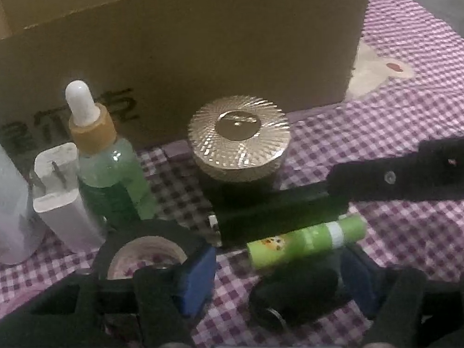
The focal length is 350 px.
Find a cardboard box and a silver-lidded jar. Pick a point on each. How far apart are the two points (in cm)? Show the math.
Cardboard box: at (175, 14), depth ≈ 16.2 cm
Silver-lidded jar: at (240, 136), depth ≈ 18.4 cm
Gap across the image ≈ 7.1 cm
Depth gap = 18.4 - 16.2 = 2.2 cm
Straight-line distance = √(gap across the image² + depth gap²) = √(7.1² + 2.2²) = 7.4 cm
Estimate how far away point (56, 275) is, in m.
0.168
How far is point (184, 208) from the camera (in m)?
0.204
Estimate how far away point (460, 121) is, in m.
0.271
